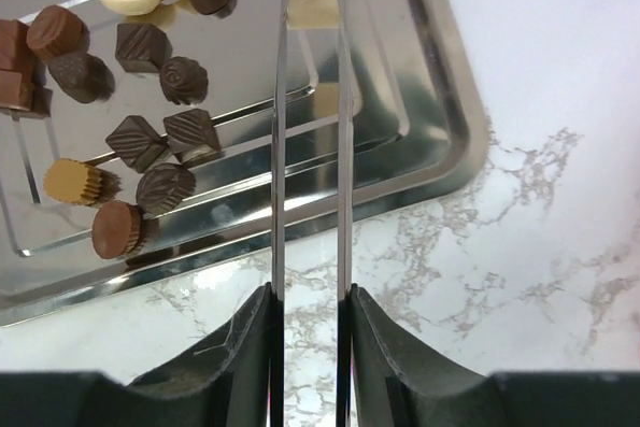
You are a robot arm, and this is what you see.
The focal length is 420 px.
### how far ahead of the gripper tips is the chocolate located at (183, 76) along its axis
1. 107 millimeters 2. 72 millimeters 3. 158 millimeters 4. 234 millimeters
3.

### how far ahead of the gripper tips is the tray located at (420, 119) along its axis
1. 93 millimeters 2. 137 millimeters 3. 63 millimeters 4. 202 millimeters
2.

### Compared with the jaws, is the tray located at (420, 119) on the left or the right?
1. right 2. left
1.

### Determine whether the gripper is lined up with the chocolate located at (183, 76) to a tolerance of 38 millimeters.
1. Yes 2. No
2.

